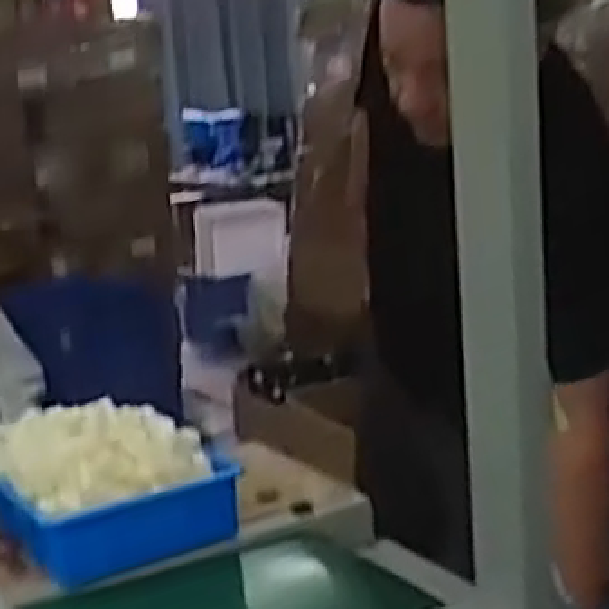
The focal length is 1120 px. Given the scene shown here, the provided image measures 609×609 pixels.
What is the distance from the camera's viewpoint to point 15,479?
1.41 meters

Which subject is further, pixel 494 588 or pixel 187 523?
pixel 187 523

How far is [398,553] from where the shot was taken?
1.47m

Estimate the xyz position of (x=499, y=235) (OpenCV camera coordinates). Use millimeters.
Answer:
(184, -63, 1094)

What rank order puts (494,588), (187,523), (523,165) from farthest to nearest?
(187,523), (494,588), (523,165)

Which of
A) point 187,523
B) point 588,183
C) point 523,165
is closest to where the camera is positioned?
point 523,165

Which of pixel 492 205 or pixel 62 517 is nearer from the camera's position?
pixel 492 205

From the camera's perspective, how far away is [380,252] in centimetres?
172.2

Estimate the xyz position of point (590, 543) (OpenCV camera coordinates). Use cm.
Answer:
(35.2, 29.6, 139.6)

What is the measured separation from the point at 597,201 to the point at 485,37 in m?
0.56

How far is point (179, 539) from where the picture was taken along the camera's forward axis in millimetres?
1389

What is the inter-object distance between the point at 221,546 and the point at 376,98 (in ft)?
2.19

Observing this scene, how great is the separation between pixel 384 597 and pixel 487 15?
2.493 feet

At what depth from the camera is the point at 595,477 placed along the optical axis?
4.542 feet

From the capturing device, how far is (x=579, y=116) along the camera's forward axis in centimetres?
149.1

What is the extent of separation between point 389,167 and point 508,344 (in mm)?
546

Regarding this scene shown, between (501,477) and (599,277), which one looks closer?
(501,477)

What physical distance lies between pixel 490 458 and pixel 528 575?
0.419ft

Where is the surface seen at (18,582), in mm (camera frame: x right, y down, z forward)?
(-356, 347, 1357)

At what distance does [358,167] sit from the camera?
1.90 m

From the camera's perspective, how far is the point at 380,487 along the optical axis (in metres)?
1.89

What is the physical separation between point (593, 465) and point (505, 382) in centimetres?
32.9

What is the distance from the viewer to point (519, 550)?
1.16 m
